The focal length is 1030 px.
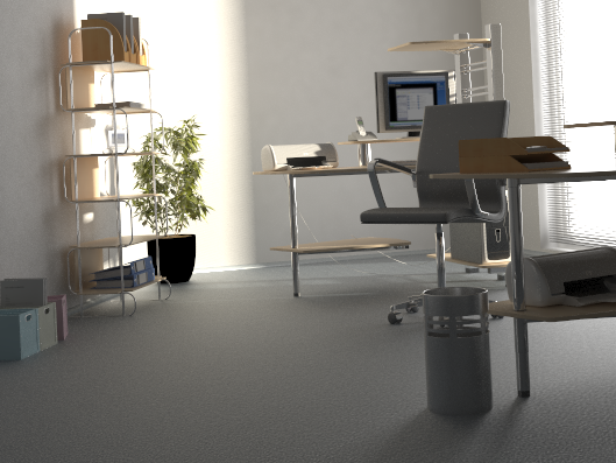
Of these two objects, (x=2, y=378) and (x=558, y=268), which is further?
(x=2, y=378)

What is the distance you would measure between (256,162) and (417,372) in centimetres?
409

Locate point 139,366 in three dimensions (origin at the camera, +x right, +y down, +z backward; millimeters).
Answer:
(-679, 541, -4272)

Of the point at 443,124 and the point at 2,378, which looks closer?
the point at 2,378

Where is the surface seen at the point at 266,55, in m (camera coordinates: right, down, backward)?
(-0.32, -1.32, -7.70)

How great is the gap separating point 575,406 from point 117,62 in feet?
11.0

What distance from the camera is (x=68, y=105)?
576cm

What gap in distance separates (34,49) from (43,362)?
6.08 ft

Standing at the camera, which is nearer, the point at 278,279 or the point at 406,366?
the point at 406,366

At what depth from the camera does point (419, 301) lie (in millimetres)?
4995

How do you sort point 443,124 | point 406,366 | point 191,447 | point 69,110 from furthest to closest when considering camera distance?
point 69,110
point 443,124
point 406,366
point 191,447

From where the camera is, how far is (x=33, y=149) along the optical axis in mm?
5482

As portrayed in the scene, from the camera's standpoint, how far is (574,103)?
725 cm

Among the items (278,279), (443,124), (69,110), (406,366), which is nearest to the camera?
(406,366)

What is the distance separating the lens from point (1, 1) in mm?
5162

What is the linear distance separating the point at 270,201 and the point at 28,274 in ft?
8.74

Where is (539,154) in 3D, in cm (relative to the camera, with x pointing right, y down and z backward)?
(81, -27, -356)

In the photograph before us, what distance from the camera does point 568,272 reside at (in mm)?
3450

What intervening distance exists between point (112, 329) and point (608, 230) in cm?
336

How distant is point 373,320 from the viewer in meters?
5.09

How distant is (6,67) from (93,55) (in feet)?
2.24

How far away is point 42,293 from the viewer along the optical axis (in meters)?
4.83

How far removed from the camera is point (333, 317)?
5.23 m
